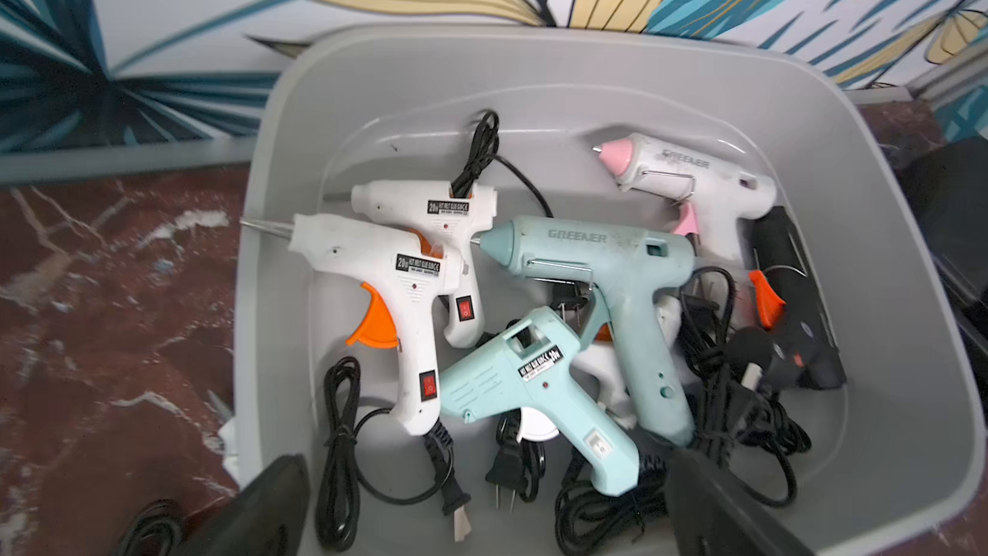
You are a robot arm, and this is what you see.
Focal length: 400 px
Horizontally, the gripper falls on this side of the orange trigger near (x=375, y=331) in the photo: right
Direction to move the gripper sideways, toward the mint glue gun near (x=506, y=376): right.
